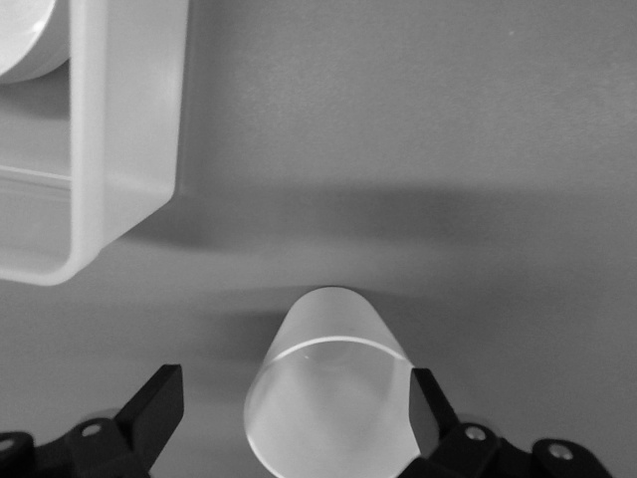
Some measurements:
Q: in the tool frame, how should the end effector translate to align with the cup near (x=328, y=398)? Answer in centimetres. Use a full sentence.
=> Lining up the fingers on the cup near (x=328, y=398) means moving them 1.4 centimeters right and 2.7 centimeters down.
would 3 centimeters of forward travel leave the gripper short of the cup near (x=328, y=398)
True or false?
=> True
